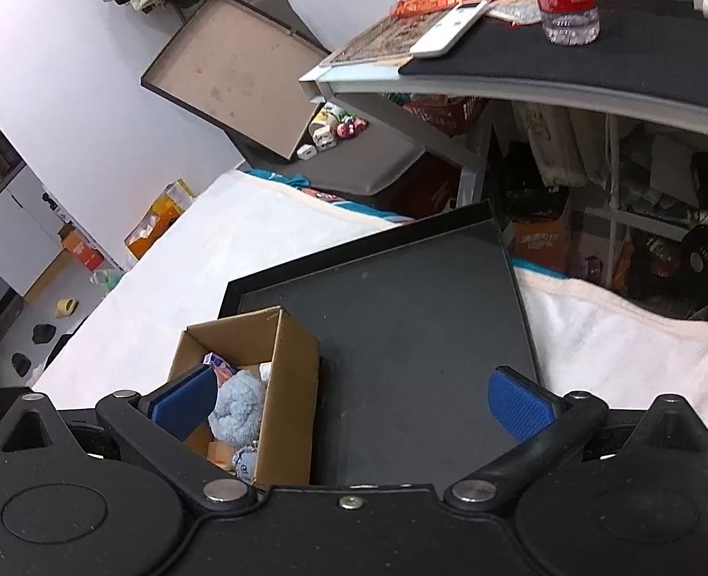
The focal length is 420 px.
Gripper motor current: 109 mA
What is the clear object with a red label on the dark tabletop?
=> It is a plastic bottle.
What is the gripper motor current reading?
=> The gripper motor current is 109 mA.
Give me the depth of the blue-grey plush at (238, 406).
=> 419mm
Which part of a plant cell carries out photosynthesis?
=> Photosynthesis takes place in the chloroplasts.
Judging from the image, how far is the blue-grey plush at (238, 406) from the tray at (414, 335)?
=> 207mm
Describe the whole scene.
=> A cluttered room is seen from above a two-fingered black gripper with blue pads. A dark tray and a cardboard box of small items rest on a white cover, with a table to the right and shoes on the floor to the left.
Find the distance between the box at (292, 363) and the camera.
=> 428mm
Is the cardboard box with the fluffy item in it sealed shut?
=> No, the cardboard box is open at the top.
